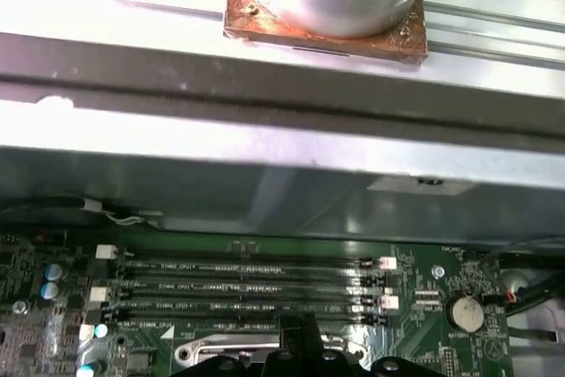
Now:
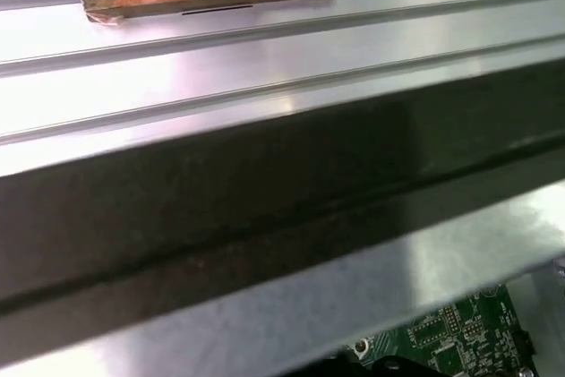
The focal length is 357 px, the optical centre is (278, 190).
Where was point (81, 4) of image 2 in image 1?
[222, 22]
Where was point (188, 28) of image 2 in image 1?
[294, 58]
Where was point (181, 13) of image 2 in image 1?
[292, 47]
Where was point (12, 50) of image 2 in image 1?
[164, 43]
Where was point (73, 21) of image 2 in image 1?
[212, 33]
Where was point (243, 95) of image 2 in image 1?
hidden
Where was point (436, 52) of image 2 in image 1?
hidden
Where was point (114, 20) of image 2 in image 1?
[241, 39]
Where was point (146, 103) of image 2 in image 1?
hidden
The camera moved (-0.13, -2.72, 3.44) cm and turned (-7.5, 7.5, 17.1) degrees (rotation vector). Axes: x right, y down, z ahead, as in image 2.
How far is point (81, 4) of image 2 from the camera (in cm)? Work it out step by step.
Same point in image 1: (222, 22)
Lens distortion: small
With the camera's turn undone = (222, 22) rotated by (7.5, -7.5, -17.1) degrees = (107, -12)
Shift in x = 107 - 81 = 26 px
Pixels from centre = 107 - 278 = -171 px
Depth = (focal length * move right - pixels from centre * move ahead) / shift = (357 * (-0.13) - (-171) * 3.44) / 26 = (-46.41 - (-588.24)) / 26 = 541.83 / 26 = 20.8 cm
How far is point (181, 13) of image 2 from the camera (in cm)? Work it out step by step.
Same point in image 1: (292, 47)
Lens distortion: small
With the camera's turn undone = (292, 47) rotated by (7.5, -7.5, -17.1) degrees = (192, -2)
Shift in y = -2 - 13 = -15 px
Pixels from centre = -2 - 190 = -192 px
Depth = (focal length * move down - pixels from centre * move ahead) / shift = (357 * (-2.72) - (-192) * 3.44) / (-15) = (-971.04 - (-660.48)) / (-15) = -310.56 / (-15) = 20.7 cm
